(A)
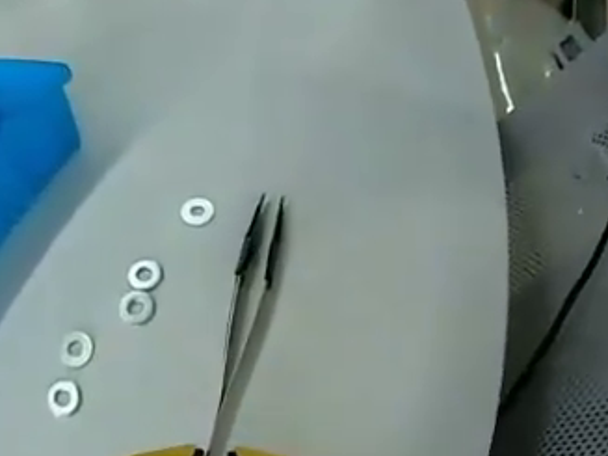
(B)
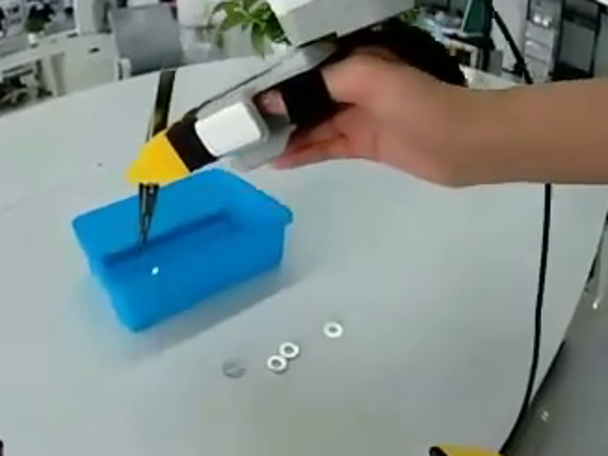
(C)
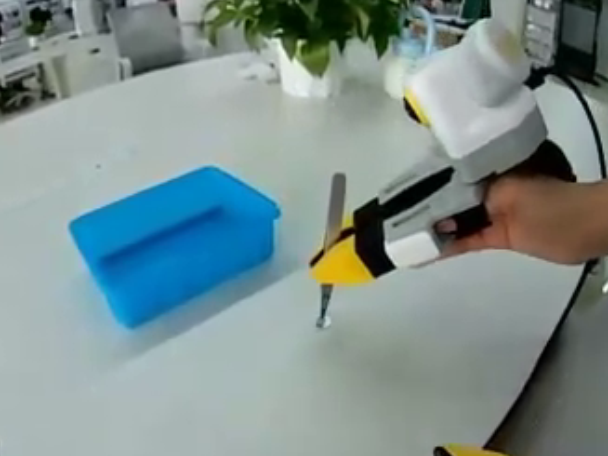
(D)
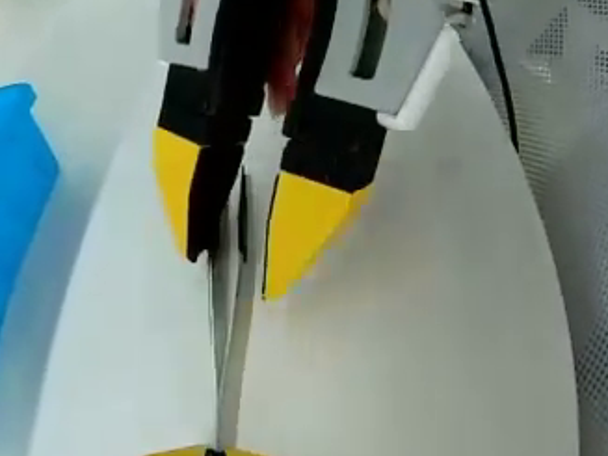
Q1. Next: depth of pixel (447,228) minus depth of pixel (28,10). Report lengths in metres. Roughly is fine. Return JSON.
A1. {"value_m": -0.14}

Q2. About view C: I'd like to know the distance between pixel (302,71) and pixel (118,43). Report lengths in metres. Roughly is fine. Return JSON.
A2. {"value_m": 1.91}

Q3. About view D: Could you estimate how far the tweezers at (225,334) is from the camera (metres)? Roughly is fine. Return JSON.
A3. {"value_m": 0.14}

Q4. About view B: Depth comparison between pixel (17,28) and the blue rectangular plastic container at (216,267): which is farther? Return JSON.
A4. {"value": "pixel (17,28)"}

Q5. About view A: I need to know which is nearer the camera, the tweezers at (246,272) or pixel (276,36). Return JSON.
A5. {"value": "tweezers at (246,272)"}

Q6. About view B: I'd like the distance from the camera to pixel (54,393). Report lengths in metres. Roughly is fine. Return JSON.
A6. {"value_m": 0.22}

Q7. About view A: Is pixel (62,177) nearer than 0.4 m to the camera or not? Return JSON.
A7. {"value": true}

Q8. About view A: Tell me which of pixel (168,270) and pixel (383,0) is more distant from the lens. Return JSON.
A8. {"value": "pixel (383,0)"}

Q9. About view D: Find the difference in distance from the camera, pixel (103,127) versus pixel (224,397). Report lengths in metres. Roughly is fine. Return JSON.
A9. {"value_m": 0.07}

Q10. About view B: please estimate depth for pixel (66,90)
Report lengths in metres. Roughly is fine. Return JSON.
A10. {"value_m": 2.19}

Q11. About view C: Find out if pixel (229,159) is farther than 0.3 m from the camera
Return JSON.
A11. {"value": true}

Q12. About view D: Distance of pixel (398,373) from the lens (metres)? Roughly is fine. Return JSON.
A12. {"value_m": 0.13}

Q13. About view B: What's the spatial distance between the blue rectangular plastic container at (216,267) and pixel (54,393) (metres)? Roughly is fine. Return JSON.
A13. {"value_m": 0.16}

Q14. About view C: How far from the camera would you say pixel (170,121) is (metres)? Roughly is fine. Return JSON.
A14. {"value_m": 0.68}

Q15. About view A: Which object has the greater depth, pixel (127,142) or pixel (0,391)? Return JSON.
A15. {"value": "pixel (127,142)"}

